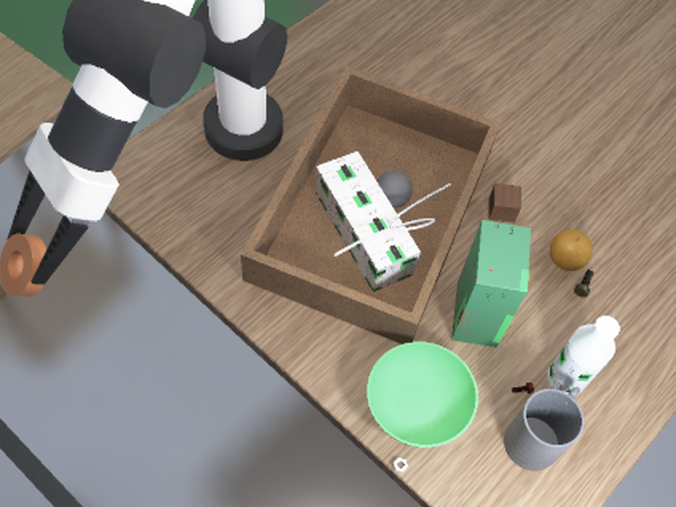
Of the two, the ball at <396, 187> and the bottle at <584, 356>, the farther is the ball.
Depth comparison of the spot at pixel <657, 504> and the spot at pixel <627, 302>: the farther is the spot at pixel <657, 504>.
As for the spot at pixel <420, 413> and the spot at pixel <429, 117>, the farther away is the spot at pixel <429, 117>.
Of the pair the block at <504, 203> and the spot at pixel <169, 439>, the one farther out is the spot at pixel <169, 439>.
